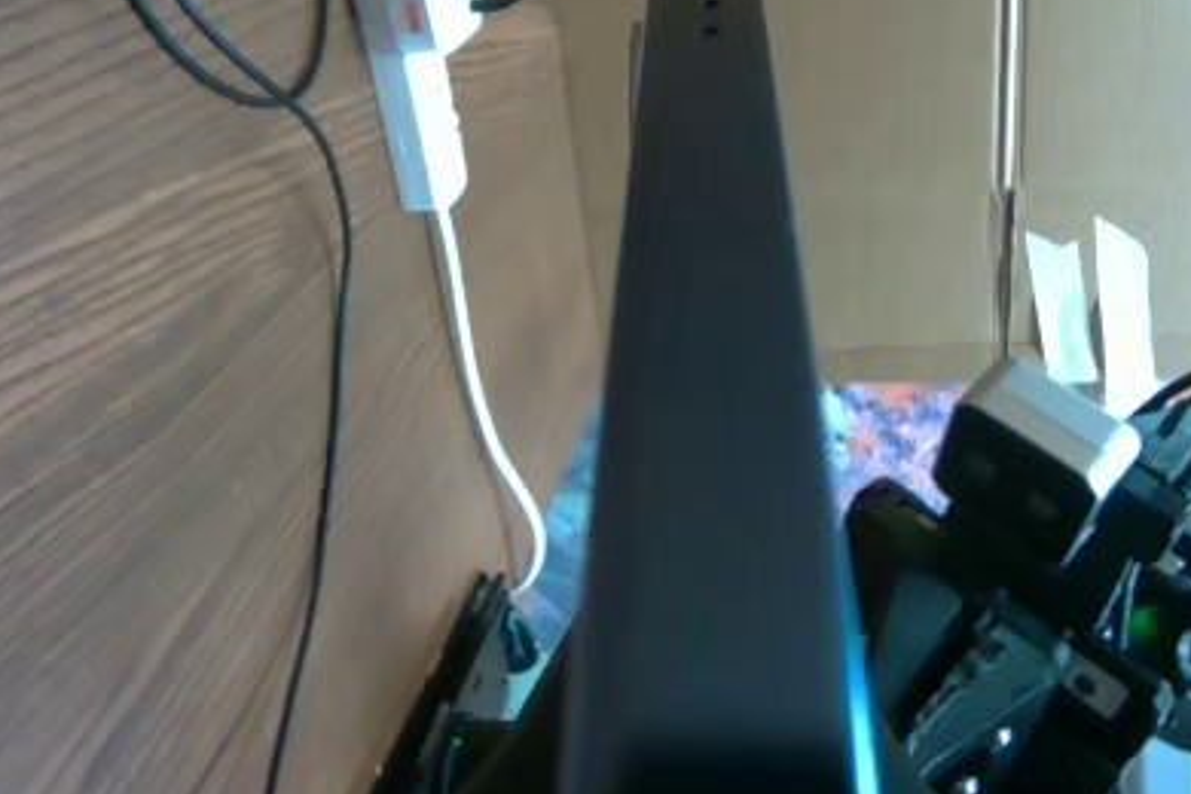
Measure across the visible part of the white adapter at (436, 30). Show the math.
True size ≈ 6.9 cm
Endpoints: (365, 45), (482, 21)
Size in the image = sqrt((482 - 365)^2 + (45 - 21)^2) = 119 px
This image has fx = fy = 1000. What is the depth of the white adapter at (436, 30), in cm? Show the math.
Distance from the camera = focal length * true size / size in the image = 1000 * 6.9 / 119 = 58.0 cm
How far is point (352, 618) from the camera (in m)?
0.548
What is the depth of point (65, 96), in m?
0.359
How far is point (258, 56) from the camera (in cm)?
47.9
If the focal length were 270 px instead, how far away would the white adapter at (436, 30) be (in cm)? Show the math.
Distance from the camera = focal length * true size / size in the image = 270 * 6.9 / 119 = 15.7 cm
